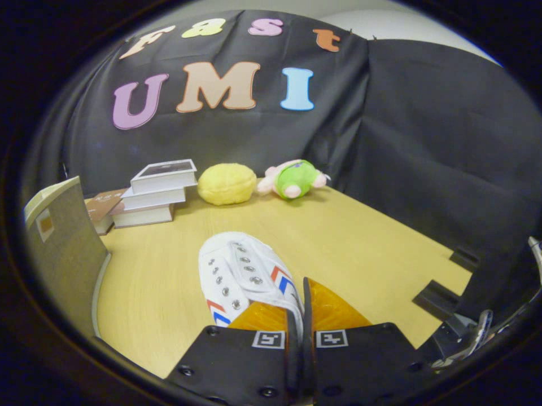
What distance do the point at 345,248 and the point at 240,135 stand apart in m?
0.777

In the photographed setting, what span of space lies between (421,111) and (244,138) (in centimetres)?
94.6

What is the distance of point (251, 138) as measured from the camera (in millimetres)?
871

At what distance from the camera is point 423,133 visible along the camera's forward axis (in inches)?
24.89

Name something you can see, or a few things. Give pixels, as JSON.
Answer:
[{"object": "white canvas lace-up shoe", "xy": [239, 268]}]

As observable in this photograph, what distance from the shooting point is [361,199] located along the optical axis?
107.0 centimetres

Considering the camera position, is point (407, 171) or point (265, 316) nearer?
point (265, 316)

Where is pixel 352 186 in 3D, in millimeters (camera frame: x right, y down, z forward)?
(523, -129, 1120)

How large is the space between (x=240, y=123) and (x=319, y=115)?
420 millimetres

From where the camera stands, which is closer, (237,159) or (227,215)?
(227,215)

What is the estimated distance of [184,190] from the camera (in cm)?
43.5

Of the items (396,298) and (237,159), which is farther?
(237,159)

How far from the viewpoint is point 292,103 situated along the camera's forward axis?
837mm

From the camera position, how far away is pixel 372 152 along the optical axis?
0.932m

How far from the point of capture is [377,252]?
299mm

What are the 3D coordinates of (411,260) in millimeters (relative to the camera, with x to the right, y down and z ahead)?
(264, 127, 261)

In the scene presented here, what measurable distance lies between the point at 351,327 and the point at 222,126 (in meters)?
0.940

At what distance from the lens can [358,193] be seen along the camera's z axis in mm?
1077
